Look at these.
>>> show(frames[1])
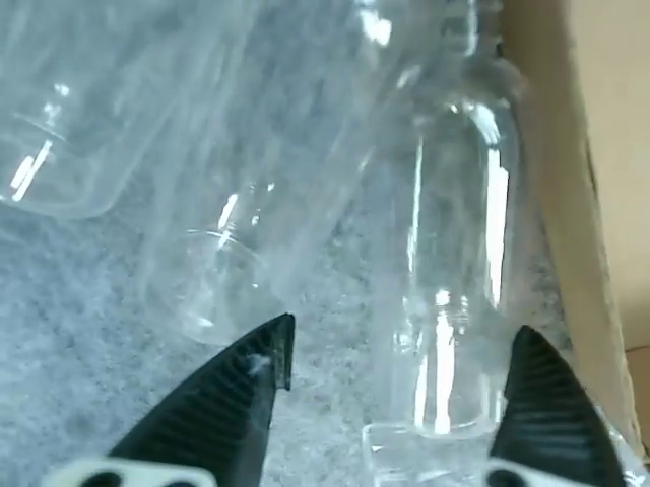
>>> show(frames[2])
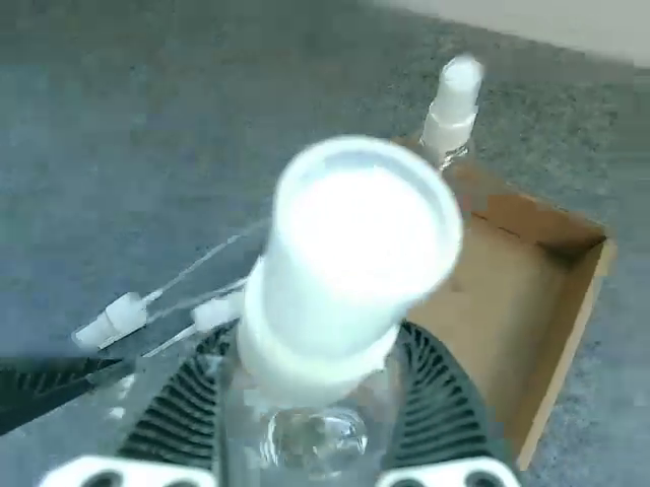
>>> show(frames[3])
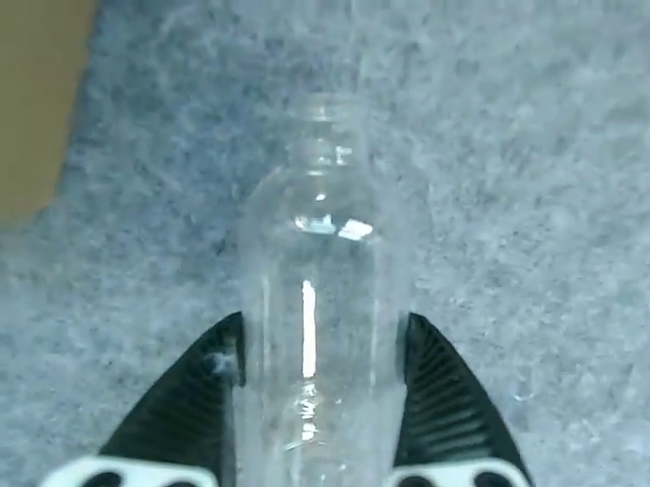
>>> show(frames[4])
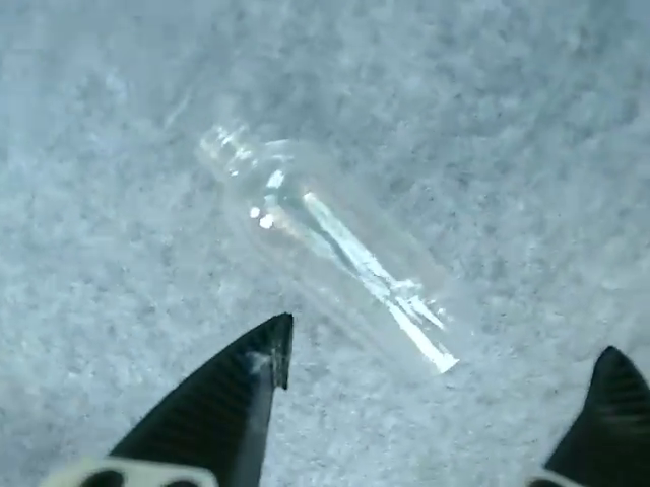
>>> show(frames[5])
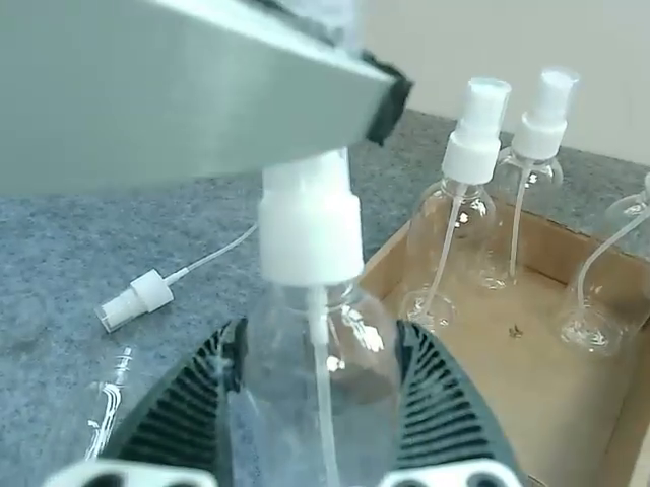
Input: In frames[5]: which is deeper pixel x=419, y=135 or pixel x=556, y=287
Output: The more distant is pixel x=419, y=135.
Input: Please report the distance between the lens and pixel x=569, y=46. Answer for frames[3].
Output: 0.112 meters.
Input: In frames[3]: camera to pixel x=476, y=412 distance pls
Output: Looks like 0.088 meters.
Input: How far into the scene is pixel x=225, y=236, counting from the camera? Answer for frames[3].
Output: The depth is 0.127 meters.
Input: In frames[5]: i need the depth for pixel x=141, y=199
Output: It's roughly 0.367 meters from the lens.
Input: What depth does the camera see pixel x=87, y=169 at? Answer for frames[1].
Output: It's roughly 0.132 meters from the lens.
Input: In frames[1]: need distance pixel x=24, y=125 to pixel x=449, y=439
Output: 0.171 meters
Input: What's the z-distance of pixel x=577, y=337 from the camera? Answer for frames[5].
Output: Roughly 0.271 meters from the viewpoint.
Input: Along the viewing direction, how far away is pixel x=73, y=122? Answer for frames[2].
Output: I'd say 0.383 meters.
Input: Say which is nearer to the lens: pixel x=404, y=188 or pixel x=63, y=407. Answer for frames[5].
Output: Pixel x=63, y=407 is closest.
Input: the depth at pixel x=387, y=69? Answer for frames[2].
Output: The camera is 0.390 meters from pixel x=387, y=69.
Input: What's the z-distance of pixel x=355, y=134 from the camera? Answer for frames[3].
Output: I'd say 0.117 meters.
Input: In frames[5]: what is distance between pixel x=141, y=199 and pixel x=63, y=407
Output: The distance is about 0.176 meters.
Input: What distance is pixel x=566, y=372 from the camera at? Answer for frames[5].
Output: Its depth is about 0.254 meters.
